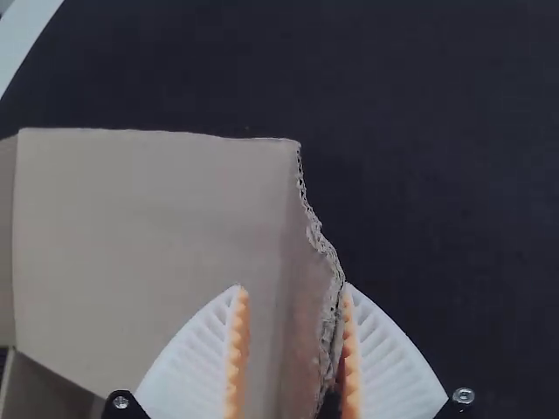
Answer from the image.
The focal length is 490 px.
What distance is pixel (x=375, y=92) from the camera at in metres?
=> Around 0.347m.
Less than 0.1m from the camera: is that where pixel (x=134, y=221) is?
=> No.
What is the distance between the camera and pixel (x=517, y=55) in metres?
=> Around 0.323m.
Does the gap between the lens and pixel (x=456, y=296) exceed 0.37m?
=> No.
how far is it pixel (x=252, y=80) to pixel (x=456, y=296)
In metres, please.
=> Around 0.241m.
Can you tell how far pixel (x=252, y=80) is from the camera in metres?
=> Around 0.390m.
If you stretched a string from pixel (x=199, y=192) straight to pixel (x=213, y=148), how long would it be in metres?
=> Around 0.017m.
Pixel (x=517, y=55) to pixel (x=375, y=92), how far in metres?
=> Around 0.127m.
